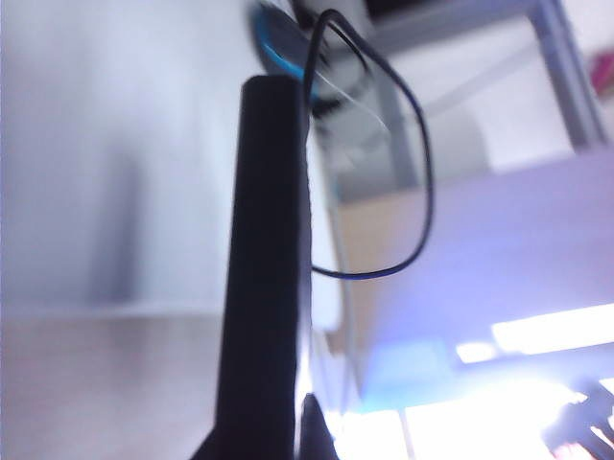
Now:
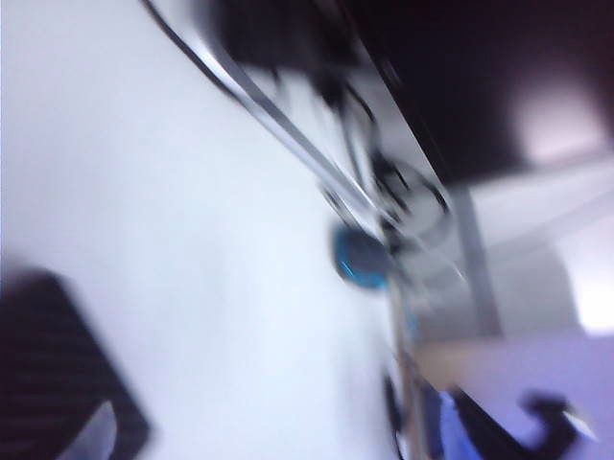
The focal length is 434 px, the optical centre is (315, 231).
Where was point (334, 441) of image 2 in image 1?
hidden
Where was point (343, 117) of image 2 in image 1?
out of view
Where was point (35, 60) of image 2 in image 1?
out of view
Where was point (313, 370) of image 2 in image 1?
hidden
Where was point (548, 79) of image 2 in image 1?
out of view
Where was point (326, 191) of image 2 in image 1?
out of view
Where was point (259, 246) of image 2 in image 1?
out of view
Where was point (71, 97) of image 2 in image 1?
out of view
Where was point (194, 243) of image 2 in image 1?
out of view
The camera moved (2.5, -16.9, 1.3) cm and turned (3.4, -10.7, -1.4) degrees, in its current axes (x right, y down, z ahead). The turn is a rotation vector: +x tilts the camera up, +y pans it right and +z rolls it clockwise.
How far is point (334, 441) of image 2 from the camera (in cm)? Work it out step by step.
In image 1: hidden, so can't triangulate
Depth by eye ≈ 32.9 cm
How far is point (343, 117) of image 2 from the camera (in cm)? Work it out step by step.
In image 1: out of view, so can't triangulate
Depth by eye ≈ 51.8 cm
